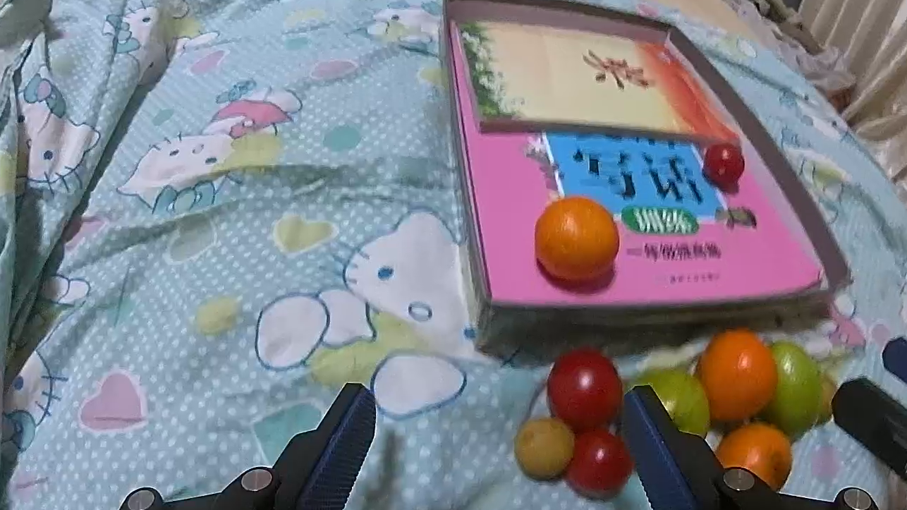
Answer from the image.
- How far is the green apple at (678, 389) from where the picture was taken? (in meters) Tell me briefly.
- The depth is 0.156 m.
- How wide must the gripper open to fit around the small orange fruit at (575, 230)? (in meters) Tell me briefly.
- Best guess: 0.037 m.
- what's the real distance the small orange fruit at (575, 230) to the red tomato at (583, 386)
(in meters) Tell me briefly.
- About 0.064 m, straight-line.
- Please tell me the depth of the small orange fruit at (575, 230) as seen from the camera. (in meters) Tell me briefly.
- About 0.180 m from the camera.
